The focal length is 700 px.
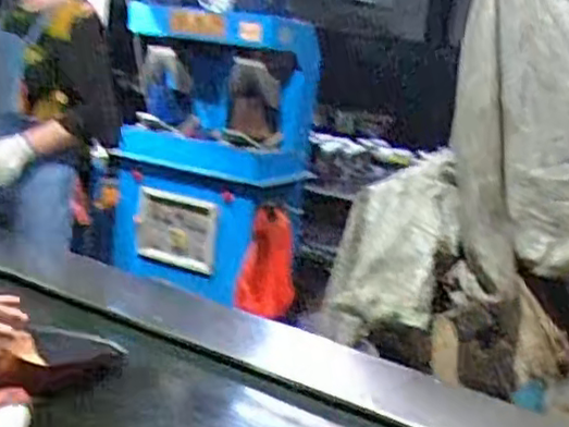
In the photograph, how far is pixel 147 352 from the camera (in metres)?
1.353

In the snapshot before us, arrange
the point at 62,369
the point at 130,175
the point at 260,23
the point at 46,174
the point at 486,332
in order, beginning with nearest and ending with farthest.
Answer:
the point at 62,369 < the point at 486,332 < the point at 46,174 < the point at 260,23 < the point at 130,175

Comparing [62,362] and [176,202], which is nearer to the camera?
[62,362]

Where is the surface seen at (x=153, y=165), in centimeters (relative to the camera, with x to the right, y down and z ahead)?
(-47.0, -17.6, 257.4)

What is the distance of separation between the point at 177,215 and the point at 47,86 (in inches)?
31.18

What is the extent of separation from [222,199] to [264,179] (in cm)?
17.7

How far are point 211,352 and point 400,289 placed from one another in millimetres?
463

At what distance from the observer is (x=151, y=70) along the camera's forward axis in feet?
7.950

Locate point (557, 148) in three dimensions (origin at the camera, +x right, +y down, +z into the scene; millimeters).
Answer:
(586, -139, 1479)

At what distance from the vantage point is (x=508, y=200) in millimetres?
1495

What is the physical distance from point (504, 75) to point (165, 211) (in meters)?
1.529

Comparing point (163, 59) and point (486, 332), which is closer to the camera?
point (486, 332)

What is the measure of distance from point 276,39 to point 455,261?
110.4 centimetres

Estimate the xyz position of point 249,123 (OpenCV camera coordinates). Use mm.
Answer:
(-135, -352, 2761)

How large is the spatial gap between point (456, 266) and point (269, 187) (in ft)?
3.711

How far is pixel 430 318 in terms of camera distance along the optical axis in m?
1.577

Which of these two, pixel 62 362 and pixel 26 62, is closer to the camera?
pixel 62 362

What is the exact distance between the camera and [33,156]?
1919 mm

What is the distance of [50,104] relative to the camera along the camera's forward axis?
6.695 ft

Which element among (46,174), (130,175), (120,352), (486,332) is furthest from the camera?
(130,175)

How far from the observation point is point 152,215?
105.25 inches

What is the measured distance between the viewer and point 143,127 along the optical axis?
8.446 feet

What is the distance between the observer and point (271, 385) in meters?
1.295
